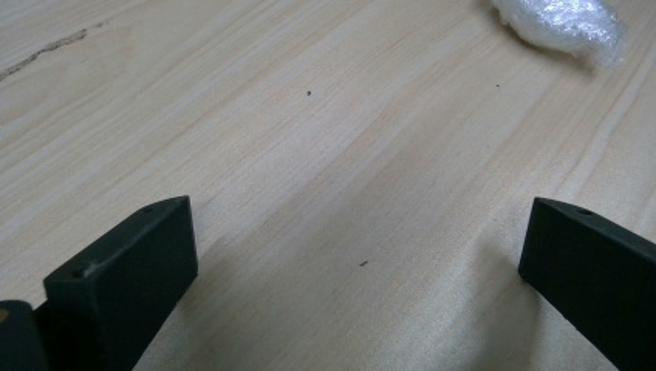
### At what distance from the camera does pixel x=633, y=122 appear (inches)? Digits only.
4.8

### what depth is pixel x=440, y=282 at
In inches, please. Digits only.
3.8

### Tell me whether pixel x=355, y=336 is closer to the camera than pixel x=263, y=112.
Yes.

